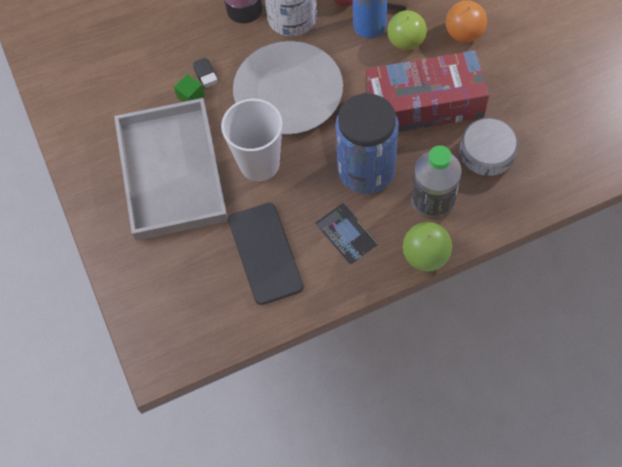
Query: What's the distance to the can @ [488, 146] from the camera position?
Result: 1.40 metres
Query: What's the distance to the cube @ [189, 89] from the camera position?
Result: 1.47 metres
Query: What's the distance to the cup @ [254, 132] from the camera position?
Result: 1.42 metres
Query: What's the distance to point [407, 126] from the camera position?
Result: 1.45 metres
Query: What's the distance to point [217, 215] from the camera position?
Result: 1.39 metres
Query: What's the distance to point [73, 47] from the camera position?
Result: 1.56 metres
Query: Is point [604, 321] further away from the camera than point [140, 126]? Reply YES or NO.
Result: YES
